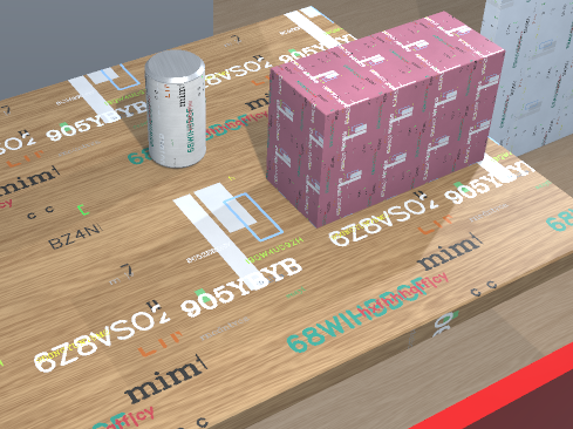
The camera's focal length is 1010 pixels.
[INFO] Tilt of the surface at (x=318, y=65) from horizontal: 0 degrees
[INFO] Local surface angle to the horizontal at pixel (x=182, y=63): 0 degrees
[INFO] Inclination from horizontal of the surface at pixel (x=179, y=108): 90 degrees
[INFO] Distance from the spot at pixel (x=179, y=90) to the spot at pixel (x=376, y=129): 21.4 cm
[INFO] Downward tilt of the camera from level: 40 degrees
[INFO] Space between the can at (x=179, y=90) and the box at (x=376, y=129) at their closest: 7.9 cm
